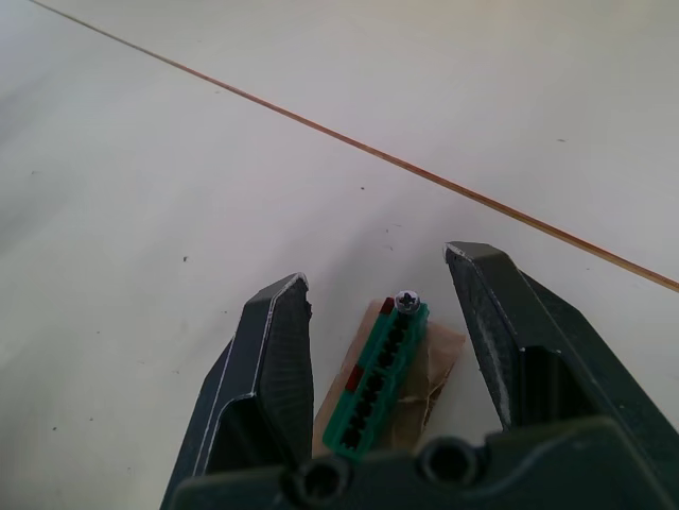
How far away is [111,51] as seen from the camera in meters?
0.27

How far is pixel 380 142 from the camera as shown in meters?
0.18

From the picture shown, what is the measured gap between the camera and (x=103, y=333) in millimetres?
143

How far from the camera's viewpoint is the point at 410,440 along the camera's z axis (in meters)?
0.11

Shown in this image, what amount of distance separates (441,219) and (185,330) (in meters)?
0.10

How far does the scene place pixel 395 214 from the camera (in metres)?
0.15

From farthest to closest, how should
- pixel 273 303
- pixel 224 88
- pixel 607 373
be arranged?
1. pixel 224 88
2. pixel 273 303
3. pixel 607 373

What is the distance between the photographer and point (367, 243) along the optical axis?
0.15m

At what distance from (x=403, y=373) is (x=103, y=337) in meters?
0.10

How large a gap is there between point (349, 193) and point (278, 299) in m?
0.08

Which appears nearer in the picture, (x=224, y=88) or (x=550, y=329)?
(x=550, y=329)

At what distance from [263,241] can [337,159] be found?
0.05m

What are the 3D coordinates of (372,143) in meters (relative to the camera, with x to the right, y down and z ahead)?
(0.014, -0.049, 0.181)

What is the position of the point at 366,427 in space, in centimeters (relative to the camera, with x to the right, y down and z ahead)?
(0.6, 4.1, 9.8)

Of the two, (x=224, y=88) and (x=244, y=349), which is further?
(x=224, y=88)

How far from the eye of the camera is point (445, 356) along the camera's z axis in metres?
0.12

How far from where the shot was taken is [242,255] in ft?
0.51

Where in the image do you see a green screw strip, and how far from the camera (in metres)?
[382, 368], 0.106 metres
